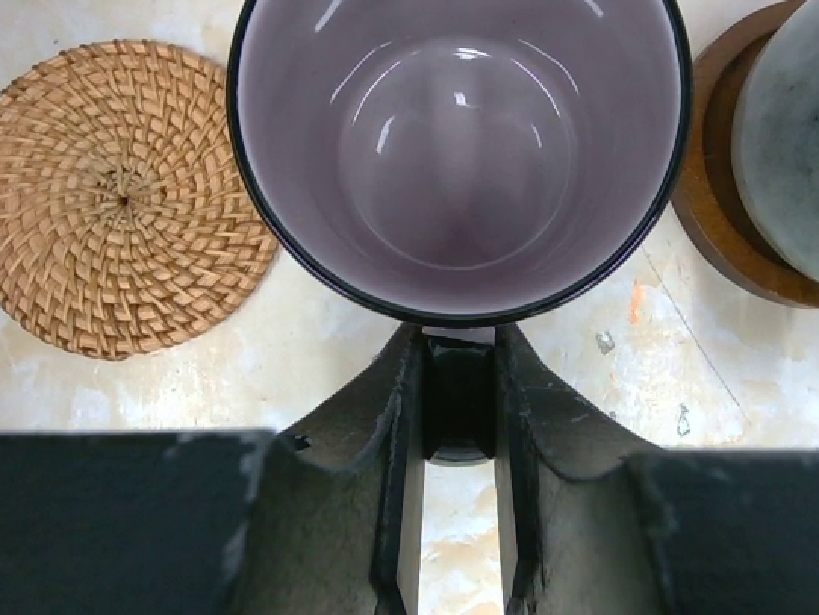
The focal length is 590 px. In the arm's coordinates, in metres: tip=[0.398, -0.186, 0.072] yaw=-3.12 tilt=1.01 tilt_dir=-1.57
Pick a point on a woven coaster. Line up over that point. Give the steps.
Woven coaster: at (115, 232)
Going straight down, the gripper lands at: (462, 331)
Offset right in the image ~ -0.114 m
Offset up in the image ~ 0.032 m
Image right, in the arm's axes = (cos(yaw), sin(yaw)) = (cos(-3.12), sin(-3.12)) = (-1.000, -0.022)
Image up, in the arm's axes = (-sin(yaw), cos(yaw)) = (0.022, -1.000)
Move = offset right * image right + offset up * image up = -0.114 * (-1.000, -0.022) + 0.032 * (0.022, -1.000) = (0.115, -0.029) m
Target = tip + move = (0.398, -0.186) + (0.115, -0.029) = (0.513, -0.215) m
Distance to move = sqrt(0.115**2 + (-0.029)**2) = 0.119 m
Already lined up (within 0.02 m)? 0.119 >= 0.02, so no
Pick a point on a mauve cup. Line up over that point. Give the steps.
Mauve cup: at (459, 84)
Going straight down, the gripper lands at: (462, 331)
Offset right in the image ~ -0.002 m
Offset up in the image ~ 0.063 m
Image right, in the arm's axes = (cos(yaw), sin(yaw)) = (cos(-3.12), sin(-3.12)) = (-1.000, -0.022)
Image up, in the arm's axes = (-sin(yaw), cos(yaw)) = (0.022, -1.000)
Move = offset right * image right + offset up * image up = -0.002 * (-1.000, -0.022) + 0.063 * (0.022, -1.000) = (0.003, -0.063) m
Target = tip + move = (0.398, -0.186) + (0.003, -0.063) = (0.401, -0.249) m
Distance to move = sqrt(0.003**2 + (-0.063)**2) = 0.063 m
Already lined up (within 0.02 m)? 0.063 >= 0.02, so no
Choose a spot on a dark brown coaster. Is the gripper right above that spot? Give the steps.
Dark brown coaster: at (715, 220)
Going straight down, the gripper lands at: (462, 331)
Offset right in the image ~ 0.086 m
Offset up in the image ~ 0.037 m
Image right, in the arm's axes = (cos(yaw), sin(yaw)) = (cos(-3.12), sin(-3.12)) = (-1.000, -0.022)
Image up, in the arm's axes = (-sin(yaw), cos(yaw)) = (0.022, -1.000)
Move = offset right * image right + offset up * image up = 0.086 * (-1.000, -0.022) + 0.037 * (0.022, -1.000) = (-0.085, -0.039) m
Target = tip + move = (0.398, -0.186) + (-0.085, -0.039) = (0.313, -0.225) m
Distance to move = sqrt((-0.085)**2 + (-0.039)**2) = 0.094 m
Lined up (within 0.02 m)? 0.094 >= 0.02, so no
